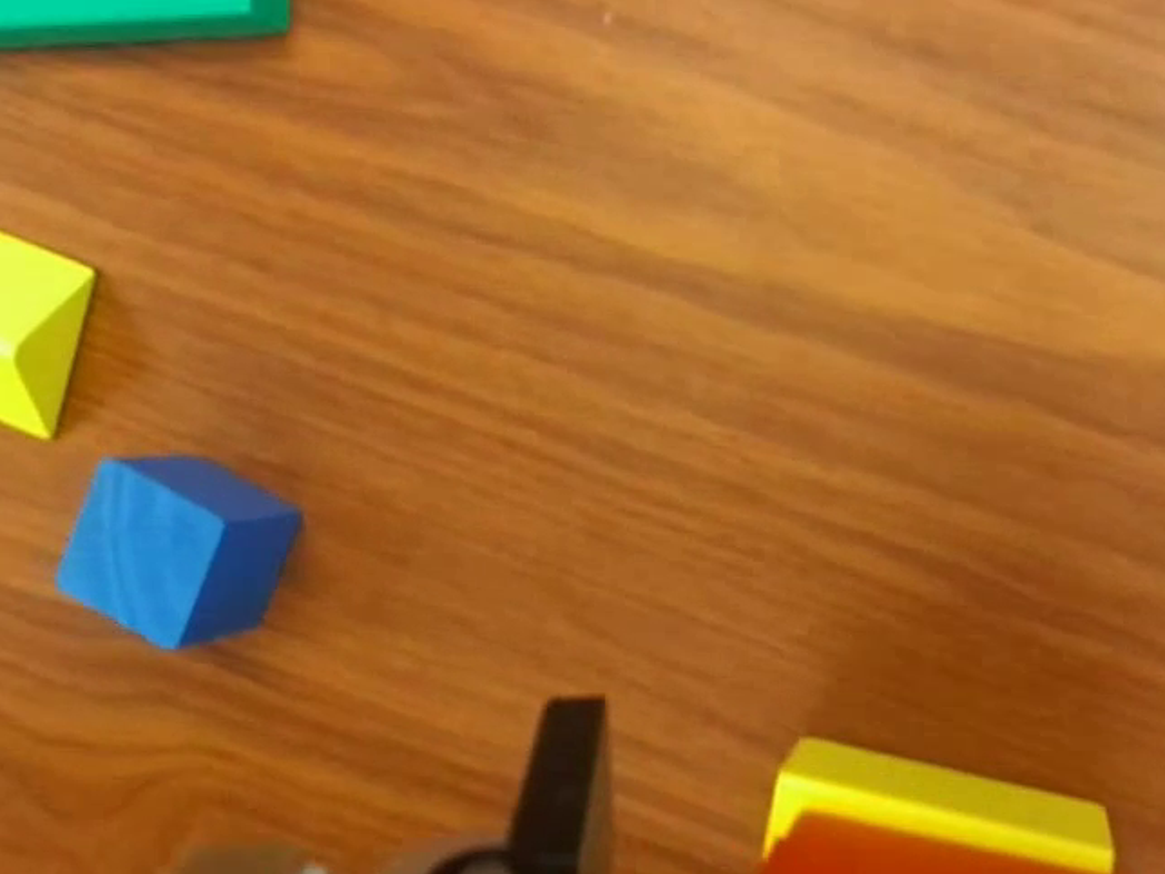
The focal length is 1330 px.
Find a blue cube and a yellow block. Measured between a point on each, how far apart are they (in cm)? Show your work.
Blue cube: at (182, 534), depth ≈ 26.0 cm
Yellow block: at (932, 802), depth ≈ 23.9 cm
Difference across the image ≈ 15.2 cm
Depth difference = 26.0 - 23.9 = 2.1 cm
Straight-line distance = √(difference across the image² + depth difference²) = √(15.2² + 2.1²) = 15.3 cm
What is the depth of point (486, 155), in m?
0.268
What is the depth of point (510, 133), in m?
0.267
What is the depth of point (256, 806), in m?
0.297
